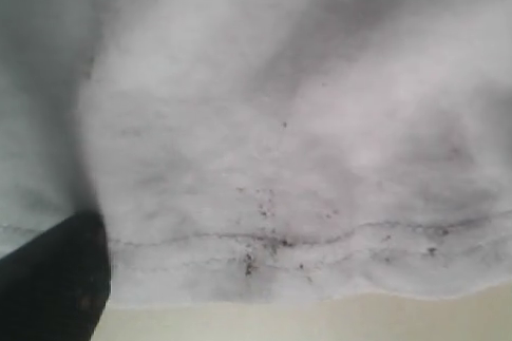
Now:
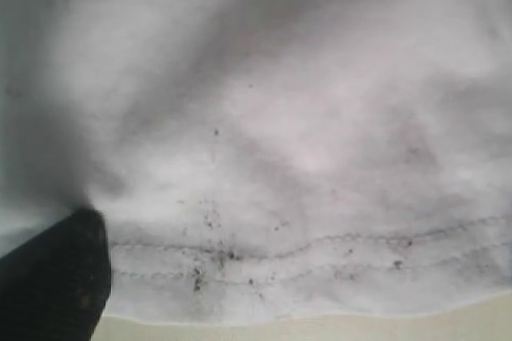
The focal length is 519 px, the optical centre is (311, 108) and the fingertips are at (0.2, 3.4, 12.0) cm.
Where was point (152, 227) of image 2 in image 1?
[209, 217]
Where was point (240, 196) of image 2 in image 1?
[297, 186]
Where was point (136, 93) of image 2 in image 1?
[211, 85]
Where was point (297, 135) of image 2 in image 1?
[355, 132]
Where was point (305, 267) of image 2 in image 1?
[348, 251]
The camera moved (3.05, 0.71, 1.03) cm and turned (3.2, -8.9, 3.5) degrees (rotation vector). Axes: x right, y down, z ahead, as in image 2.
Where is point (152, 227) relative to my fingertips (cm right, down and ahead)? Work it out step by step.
In image 1: (209, 217)
Lens distortion: small
With the camera's turn undone = (209, 217) rotated by (-3.2, 8.9, -3.5) degrees = (298, 249)
Shift in x = 298 − 152 = 146 px
Pixels from centre = 298 − 311 = -13 px
Depth = (focal length × move right − pixels from centre × move ahead) / shift = (519 × 3.05 − (-13) × 1.03) / 146 = (1582.95 − (-13.39)) / 146 = 1596.34 / 146 = 10.9 cm
Right of the camera = (x − centre x) × depth / focal length = (152 − 311) × 10.9 / 519 = -3.3 cm
Down from the camera = (y − centre y) × depth / focal length = (227 − 108) × 10.9 / 519 = 2.5 cm
Offset = (right, down, depth) − fingertips = (-3.3, 2.5, 10.9) − (0.2, 3.4, 12.0) = (-3.5, -0.9, -1.1) cm
Would the fingertips close on that exact spot? maybe
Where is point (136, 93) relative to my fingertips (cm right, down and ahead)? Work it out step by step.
In image 1: (211, 85)
Lens distortion: small
With the camera's turn undone = (211, 85) rotated by (-3.2, 8.9, -3.5) degrees = (293, 118)
Shift in x = 293 − 136 = 157 px
Pixels from centre = 293 − 311 = -18 px
Depth = (focal length × move right − pixels from centre × move ahead) / shift = (519 × 3.05 − (-18) × 1.03) / 157 = (1582.95 − (-18.54)) / 157 = 1601.49 / 157 = 10.2 cm
Right of the camera = (x − centre x) × depth / focal length = (136 − 311) × 10.2 / 519 = -3.4 cm
Down from the camera = (y − centre y) × depth / focal length = (93 − 108) × 10.2 / 519 = -0.3 cm
Offset = (right, down, depth) − fingertips = (-3.4, -0.3, 10.2) − (0.2, 3.4, 12.0) = (-3.6, -3.7, -1.8) cm
Would the fingertips close on that exact spot? no
